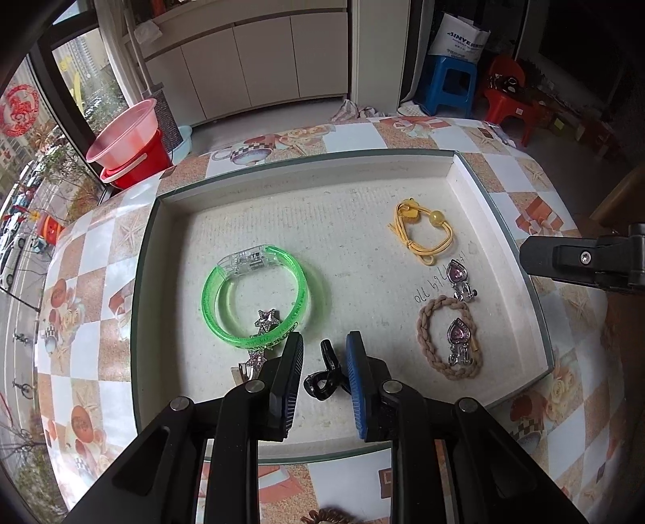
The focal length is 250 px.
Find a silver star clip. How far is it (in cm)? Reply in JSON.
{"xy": [266, 321], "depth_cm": 16.3}
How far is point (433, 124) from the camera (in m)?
0.27
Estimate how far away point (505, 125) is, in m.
1.21
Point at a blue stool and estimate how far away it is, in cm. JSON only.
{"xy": [448, 85], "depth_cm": 106.1}
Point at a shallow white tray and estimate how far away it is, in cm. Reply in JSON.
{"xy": [306, 161], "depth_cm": 19.4}
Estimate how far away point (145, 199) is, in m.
0.23
